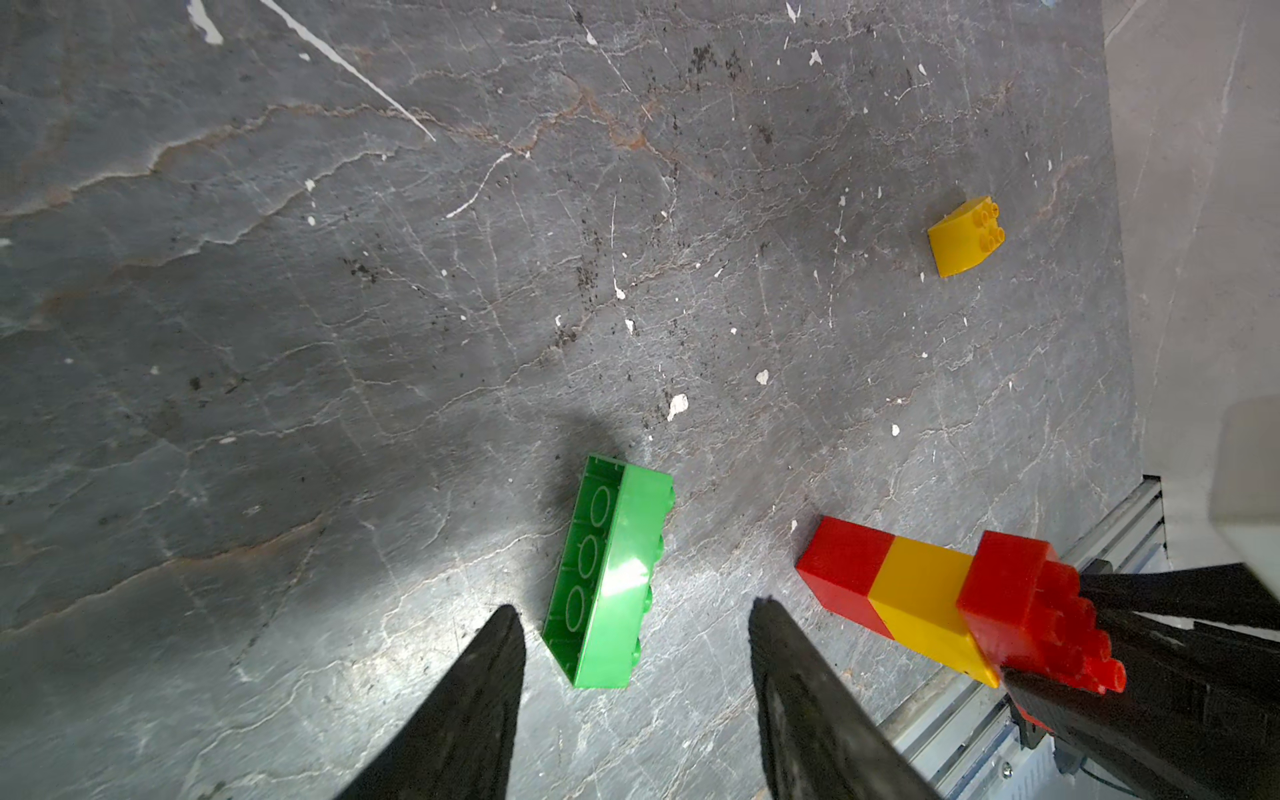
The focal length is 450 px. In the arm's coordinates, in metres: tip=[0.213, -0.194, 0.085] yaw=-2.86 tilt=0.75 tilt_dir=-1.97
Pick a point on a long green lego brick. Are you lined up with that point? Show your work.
Long green lego brick: pixel (602, 598)
Going straight down, the gripper lands at: (535, 552)
Error right in the image ≈ 0.012 m
Error up in the image ≈ -0.006 m
Image right, in the arm's axes = (cos(yaw), sin(yaw)) = (cos(-2.86), sin(-2.86)) = (-0.961, -0.278)
Image up, in the arm's axes = (-sin(yaw), cos(yaw)) = (0.278, -0.961)
Move = error right * image right + error up * image up = 0.012 * (-0.961, -0.278) + (-0.006) * (0.278, -0.961) = (-0.013, 0.002) m
New position = tip + move = (0.213, -0.194) + (-0.013, 0.002) = (0.200, -0.192) m
Length of the move = sqrt((-0.013)^2 + 0.002^2) = 0.013 m
Lined up (within 0.02 m)? 0.013 < 0.02, so yes
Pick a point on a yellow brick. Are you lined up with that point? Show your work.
Yellow brick: pixel (917, 585)
Going straight down, the gripper lands at: (535, 552)
Error right in the image ≈ 0.138 m
Error up in the image ≈ -0.018 m
Image right, in the arm's axes = (cos(yaw), sin(yaw)) = (cos(-2.86), sin(-2.86)) = (-0.961, -0.278)
Image up, in the arm's axes = (-sin(yaw), cos(yaw)) = (0.278, -0.961)
Move = error right * image right + error up * image up = 0.138 * (-0.961, -0.278) + (-0.018) * (0.278, -0.961) = (-0.138, -0.021) m
New position = tip + move = (0.213, -0.194) + (-0.138, -0.021) = (0.075, -0.215) m
Length of the move = sqrt((-0.138)^2 + (-0.021)^2) = 0.140 m
Lined up (within 0.02 m)? 0.140 >= 0.02, so no
